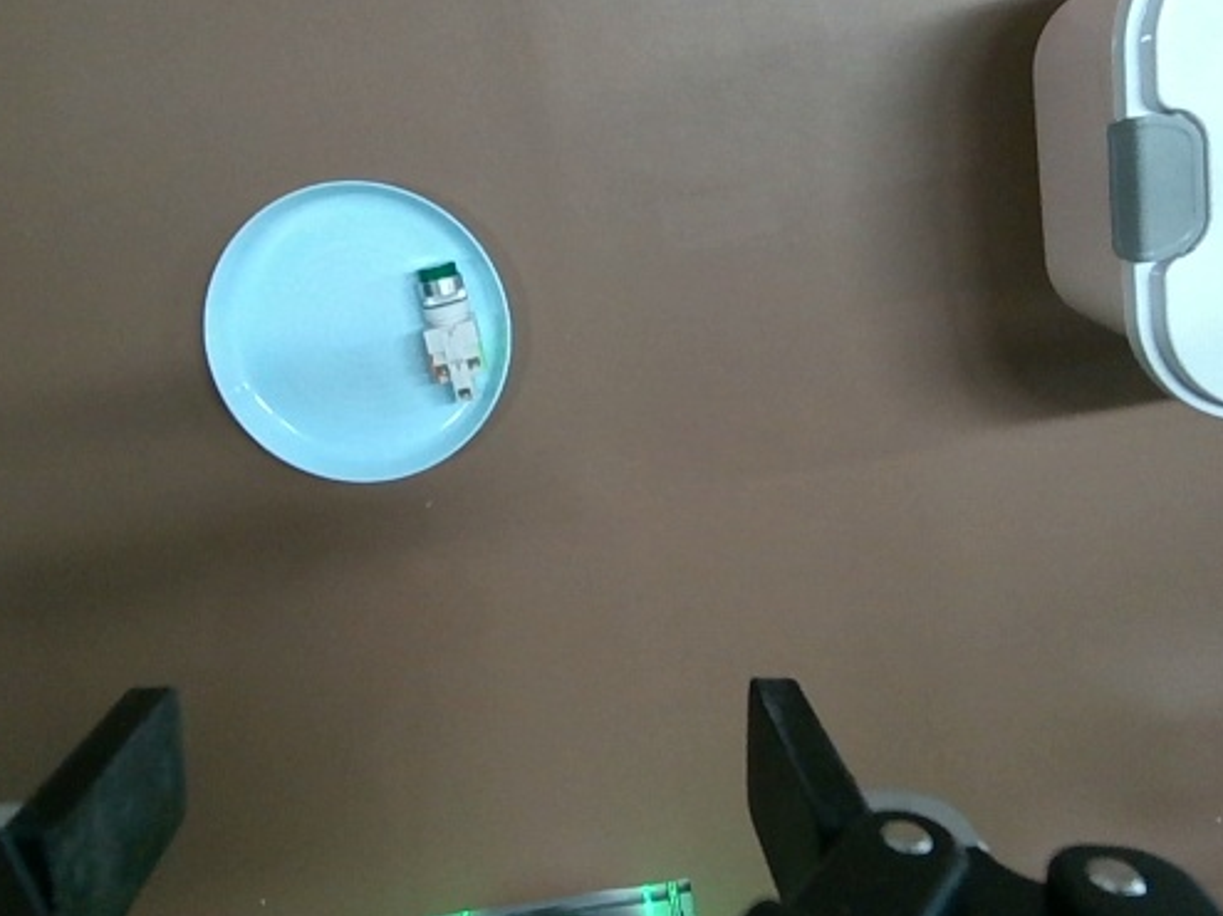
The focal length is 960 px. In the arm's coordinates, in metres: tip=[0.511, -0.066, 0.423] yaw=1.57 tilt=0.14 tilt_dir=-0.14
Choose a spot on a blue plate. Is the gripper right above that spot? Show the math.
Blue plate: pixel (310, 308)
Going straight down, the gripper lands at: (527, 287)
Error right in the image ≈ -0.132 m
Error up in the image ≈ -0.010 m
Image right, in the arm's axes = (cos(yaw), sin(yaw)) = (cos(1.57), sin(1.57)) = (0.001, 1.000)
Image up, in the arm's axes = (-sin(yaw), cos(yaw)) = (-1.000, 0.001)
Move = error right × image right + error up × image up = -0.132 × (0.001, 1.000) + (-0.010) × (-1.000, 0.001) = (0.010, -0.132) m
New position = tip + move = (0.511, -0.066) + (0.010, -0.132) = (0.521, -0.198) m
Distance to move = √(0.010² + (-0.132)²) = 0.132 m
Lined up (within 0.02 m)? 0.132 ≥ 0.02, so no
